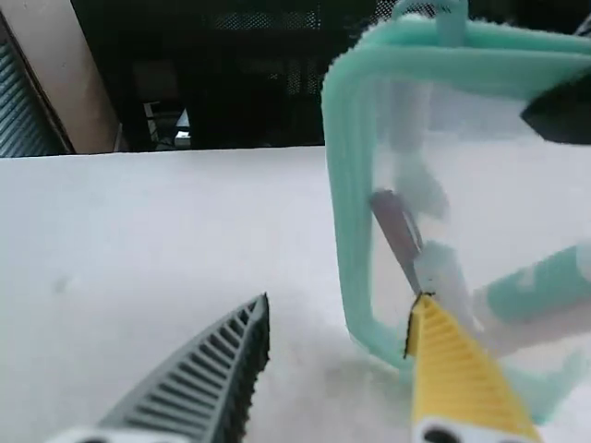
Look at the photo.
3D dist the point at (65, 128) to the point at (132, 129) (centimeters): 50.6
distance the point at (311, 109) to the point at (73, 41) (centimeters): 88.8
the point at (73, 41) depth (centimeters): 116.0
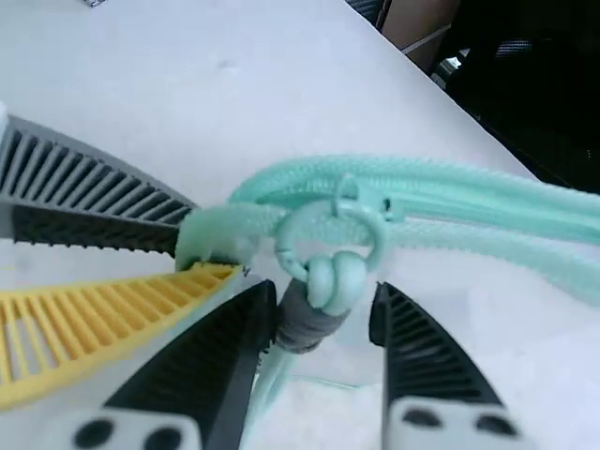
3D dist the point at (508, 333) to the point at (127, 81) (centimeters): 39.0
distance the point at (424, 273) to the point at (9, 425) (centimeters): 29.9
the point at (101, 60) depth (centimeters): 37.8
